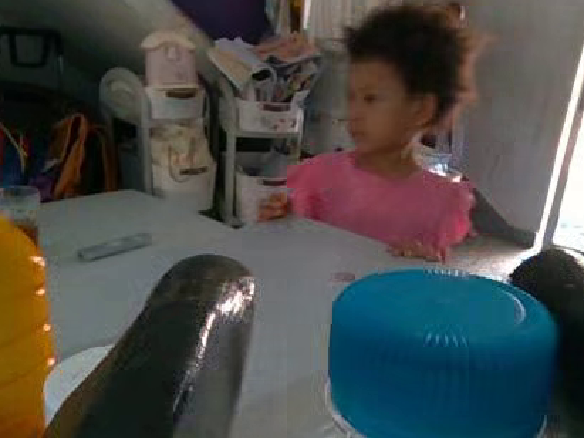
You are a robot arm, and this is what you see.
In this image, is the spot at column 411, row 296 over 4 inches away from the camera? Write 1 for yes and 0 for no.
0
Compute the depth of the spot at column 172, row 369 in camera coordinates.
I'd say 2.6 inches.
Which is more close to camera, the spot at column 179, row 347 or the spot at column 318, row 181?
The nearer one is the spot at column 179, row 347.
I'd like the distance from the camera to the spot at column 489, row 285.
Maybe 3.3 inches.
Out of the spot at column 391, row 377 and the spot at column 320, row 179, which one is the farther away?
The spot at column 320, row 179 lies farther out.
